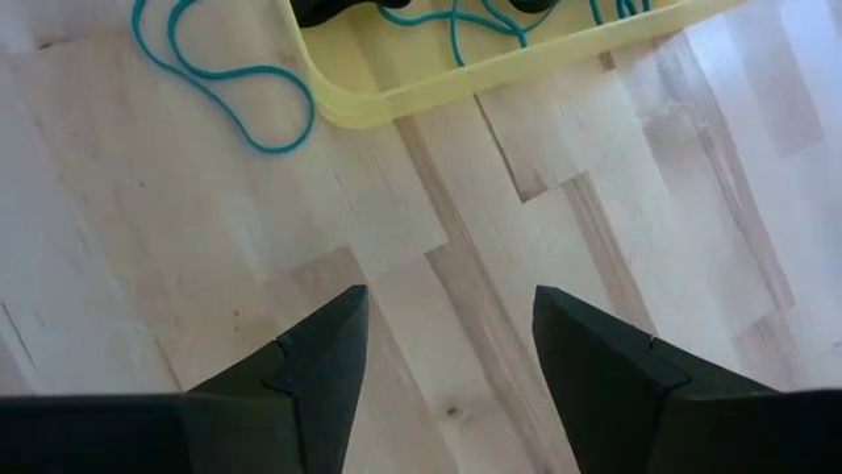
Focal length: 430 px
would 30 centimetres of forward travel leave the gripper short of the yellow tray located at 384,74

Nope

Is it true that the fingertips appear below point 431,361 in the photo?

Nope.

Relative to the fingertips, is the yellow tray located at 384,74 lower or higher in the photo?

In the photo, the yellow tray located at 384,74 appears higher than the fingertips.

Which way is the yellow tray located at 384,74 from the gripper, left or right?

I'm going with left.

